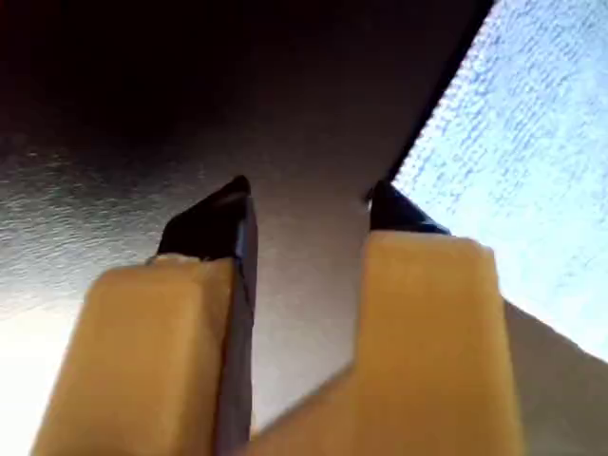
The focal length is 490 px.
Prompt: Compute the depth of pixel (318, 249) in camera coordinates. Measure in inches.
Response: Roughly 7.4 in.

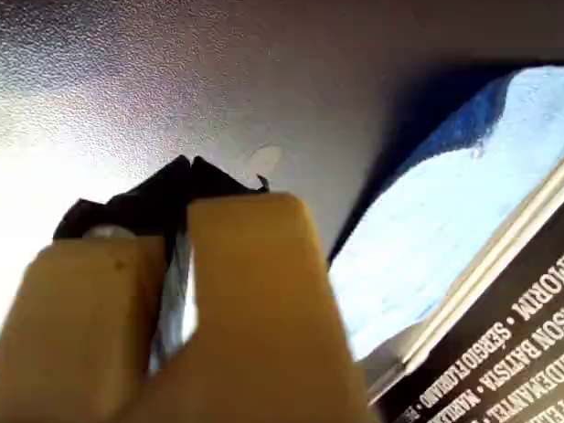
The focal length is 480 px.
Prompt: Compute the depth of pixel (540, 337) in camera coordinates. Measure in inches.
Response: Roughly 27.4 in.

